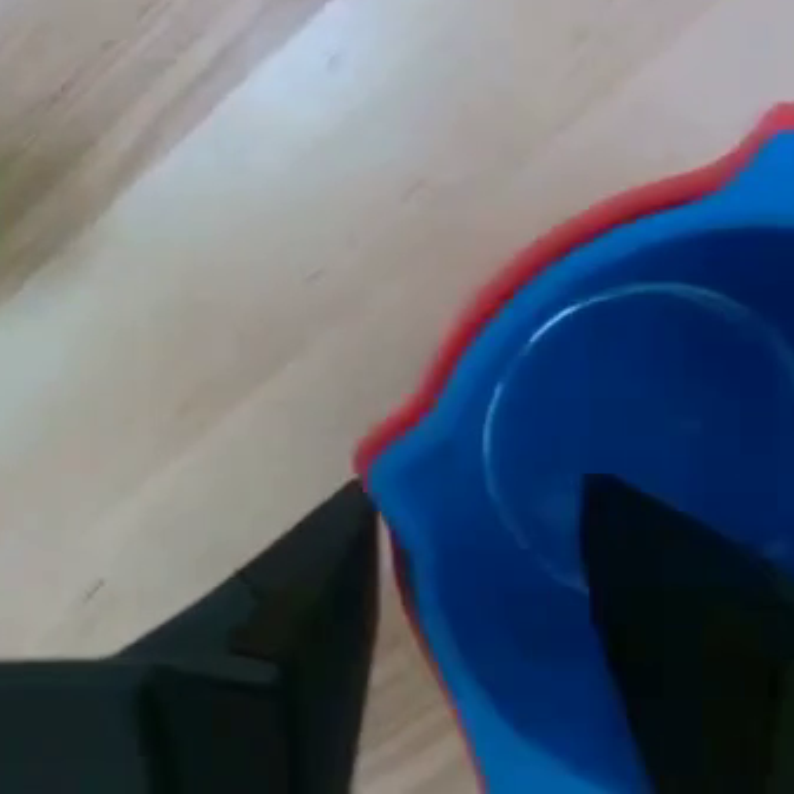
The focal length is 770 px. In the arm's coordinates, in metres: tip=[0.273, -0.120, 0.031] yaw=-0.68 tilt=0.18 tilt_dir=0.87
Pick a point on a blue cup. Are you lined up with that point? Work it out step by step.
Blue cup: pixel (764, 349)
Where the gripper would land: (464, 459)
Gap right in the picture ~ 0.053 m
Gap up in the picture ~ 0.019 m
Picture right, in the arm's axes = (cos(yaw), sin(yaw)) = (cos(-0.68), sin(-0.68)) = (0.778, -0.629)
Picture up, in the arm's axes = (-sin(yaw), cos(yaw)) = (0.629, 0.778)
Move = gap right * picture right + gap up * picture up = 0.053 * (0.778, -0.629) + 0.019 * (0.629, 0.778) = (0.053, -0.019) m
Target = tip + move = (0.273, -0.120) + (0.053, -0.019) = (0.326, -0.139) m
Distance to move = sqrt(0.053**2 + (-0.019)**2) = 0.056 m
Lined up (within 0.02 m)? 0.056 >= 0.02, so no
